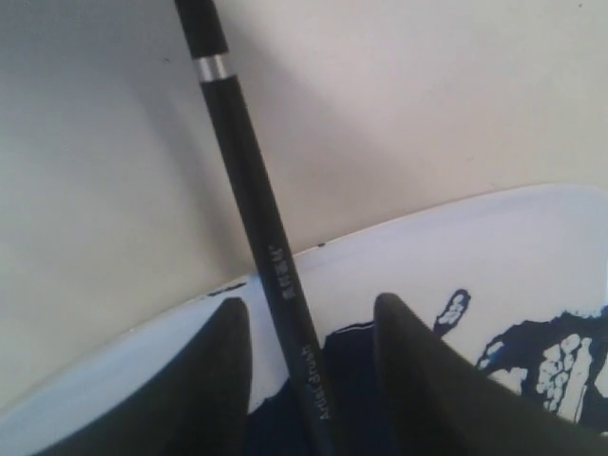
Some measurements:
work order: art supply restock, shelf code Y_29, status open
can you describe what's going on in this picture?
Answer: a slim black stick with a silver band and small pale lettering lies across a pale surface and over the rim of something white with dark navy patterning. two dark, blurry gripper fingers reach in from the bottom, one on either side of the stick.
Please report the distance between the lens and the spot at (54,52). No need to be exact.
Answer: I'd say 13 cm.
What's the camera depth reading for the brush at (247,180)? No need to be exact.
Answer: I'd say 13 cm.
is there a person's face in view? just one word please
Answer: no
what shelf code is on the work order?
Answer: the shelf code is Y_29.
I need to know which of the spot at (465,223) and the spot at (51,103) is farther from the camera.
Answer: The spot at (465,223) is deeper.
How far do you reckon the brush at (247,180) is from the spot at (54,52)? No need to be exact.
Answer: Somewhere around 7 cm.
